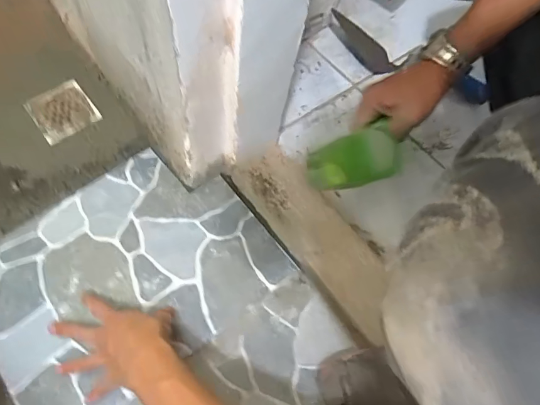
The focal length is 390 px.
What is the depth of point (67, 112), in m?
0.681
